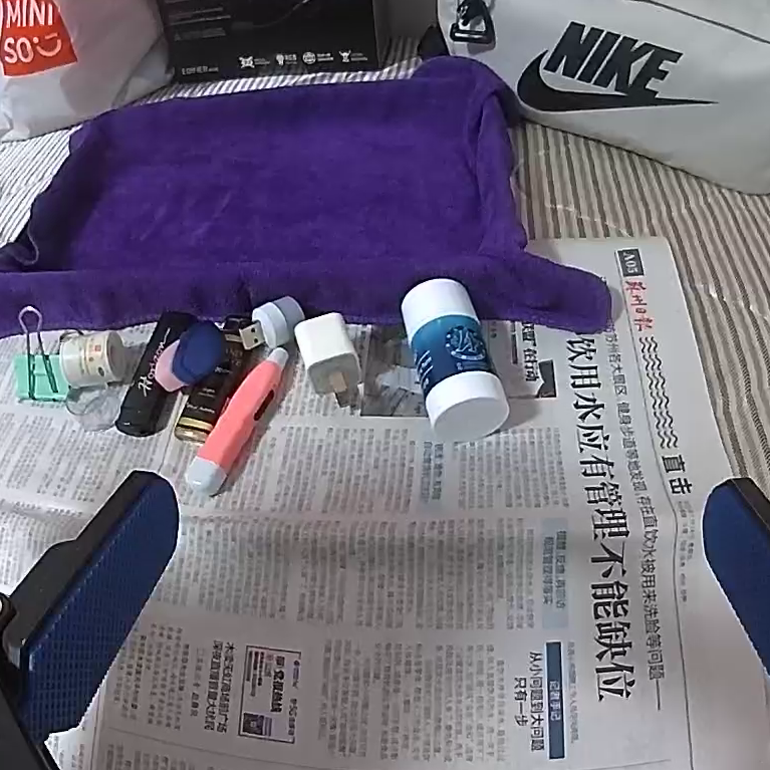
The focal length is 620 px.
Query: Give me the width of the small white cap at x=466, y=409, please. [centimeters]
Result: Probably around 3.5 centimeters.
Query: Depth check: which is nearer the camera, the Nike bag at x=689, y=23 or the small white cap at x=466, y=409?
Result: Pretty sure it's the small white cap.
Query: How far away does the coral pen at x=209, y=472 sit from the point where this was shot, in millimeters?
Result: That's 260 millimeters.
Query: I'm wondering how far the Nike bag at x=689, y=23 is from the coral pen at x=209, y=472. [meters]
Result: ~0.387 meters
